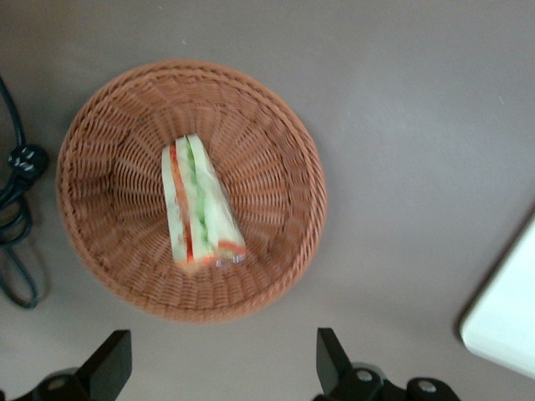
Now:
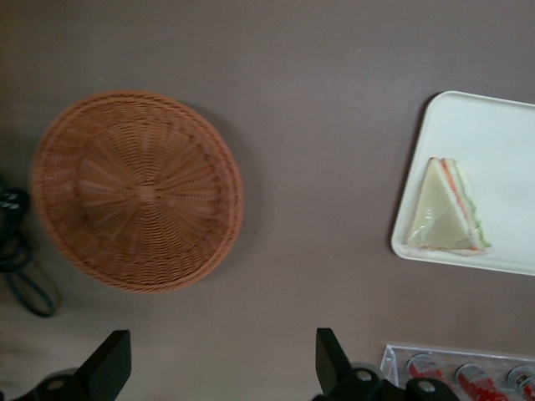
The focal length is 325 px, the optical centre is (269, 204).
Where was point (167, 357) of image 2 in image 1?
[156, 390]
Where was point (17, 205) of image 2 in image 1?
[32, 167]
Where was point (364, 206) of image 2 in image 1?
[444, 278]
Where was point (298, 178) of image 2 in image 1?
[380, 226]
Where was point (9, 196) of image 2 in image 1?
[27, 154]
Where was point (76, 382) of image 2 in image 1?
on the gripper
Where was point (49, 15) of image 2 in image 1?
out of view
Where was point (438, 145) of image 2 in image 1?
out of view
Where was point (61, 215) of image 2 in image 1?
[85, 194]
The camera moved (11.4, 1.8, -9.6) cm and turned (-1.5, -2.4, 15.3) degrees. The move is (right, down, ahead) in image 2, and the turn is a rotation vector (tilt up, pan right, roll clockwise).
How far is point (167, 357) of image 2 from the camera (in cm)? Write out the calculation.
In image 1: (156, 390)
Lens distortion: small
Without the rotation = (156, 390) rotated by (1.5, 2.4, -15.3) degrees = (223, 398)
Parallax in x = 223 - 167 = 56 px
Pixels from centre = 223 - 269 = -46 px
Depth = (focal length * move right - pixels from centre * move ahead) / parallax = (325 * 11.4 - (-46) * (-9.6)) / 56 = (3705 - 441.6) / 56 = 3263.4 / 56 = 58.3 cm
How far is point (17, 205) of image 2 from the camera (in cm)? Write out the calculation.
In image 1: (32, 167)
Lens distortion: small
Without the rotation = (32, 167) rotated by (1.5, 2.4, -15.3) degrees = (50, 220)
Parallax in x = 50 - 17 = 33 px
Pixels from centre = 50 - 269 = -219 px
Depth = (focal length * move right - pixels from centre * move ahead) / parallax = (325 * 11.4 - (-219) * (-9.6)) / 33 = (3705 - 2102.4) / 33 = 1602.6 / 33 = 48.6 cm
